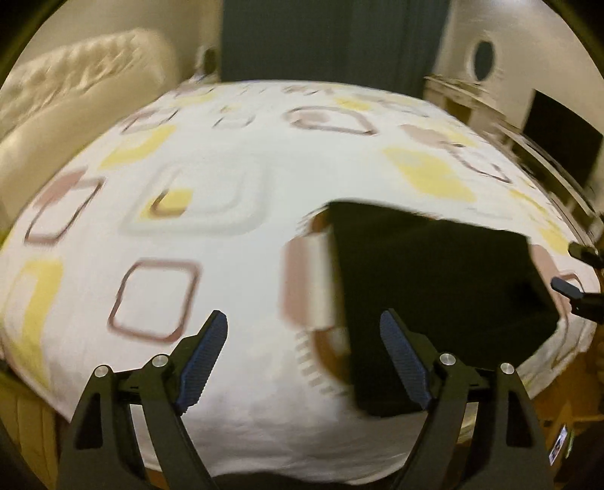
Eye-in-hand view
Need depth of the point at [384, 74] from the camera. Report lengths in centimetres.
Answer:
About 213.5 cm
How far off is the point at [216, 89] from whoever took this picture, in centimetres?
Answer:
About 100.4 cm
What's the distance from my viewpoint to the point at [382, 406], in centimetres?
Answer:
About 14.4 cm
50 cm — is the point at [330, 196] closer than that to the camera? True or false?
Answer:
True
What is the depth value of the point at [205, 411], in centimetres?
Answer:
About 14.0 cm
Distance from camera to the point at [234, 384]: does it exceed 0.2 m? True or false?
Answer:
False
